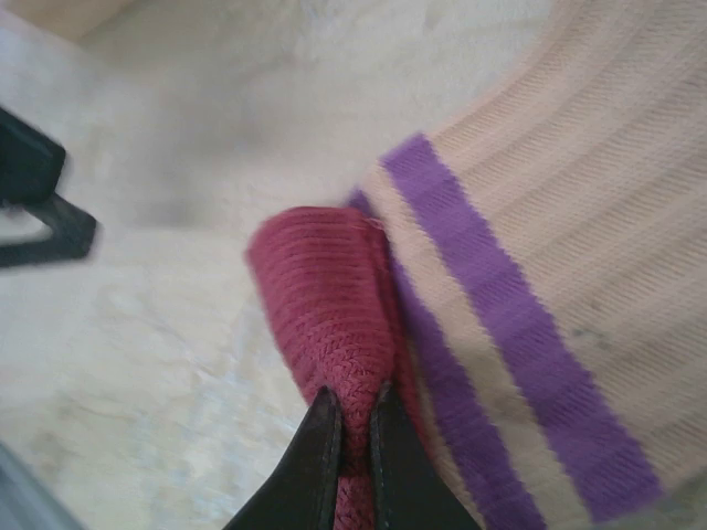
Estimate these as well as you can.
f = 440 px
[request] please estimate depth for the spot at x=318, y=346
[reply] 8.9 cm
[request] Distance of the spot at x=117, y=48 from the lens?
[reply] 28.3 cm
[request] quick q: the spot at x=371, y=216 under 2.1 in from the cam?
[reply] No
